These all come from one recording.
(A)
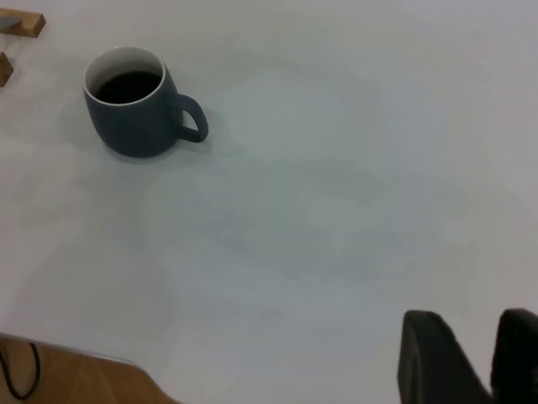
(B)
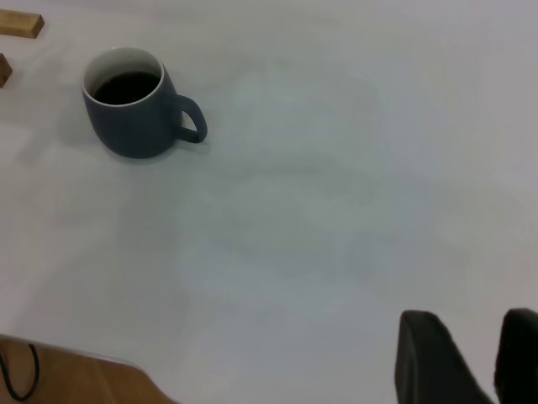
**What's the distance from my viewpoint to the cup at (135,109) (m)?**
0.515 meters

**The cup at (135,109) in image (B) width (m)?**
0.093 meters

